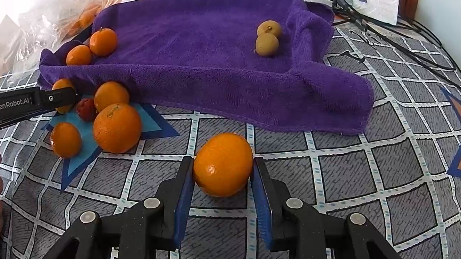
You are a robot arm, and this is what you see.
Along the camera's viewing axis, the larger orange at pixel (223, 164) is 10.1 centimeters out.
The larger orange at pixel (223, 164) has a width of 3.0 centimeters.
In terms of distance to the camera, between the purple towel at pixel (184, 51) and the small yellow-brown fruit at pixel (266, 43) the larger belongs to the purple towel.
